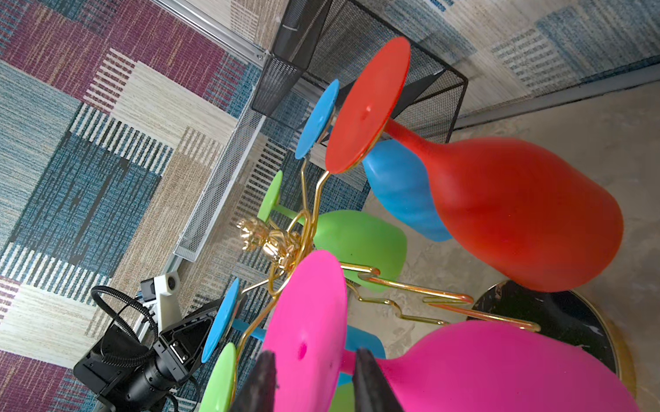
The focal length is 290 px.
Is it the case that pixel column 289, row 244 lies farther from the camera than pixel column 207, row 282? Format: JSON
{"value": false}
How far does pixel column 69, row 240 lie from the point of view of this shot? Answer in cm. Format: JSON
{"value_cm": 65}
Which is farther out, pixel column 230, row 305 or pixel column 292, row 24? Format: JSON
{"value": "pixel column 292, row 24"}
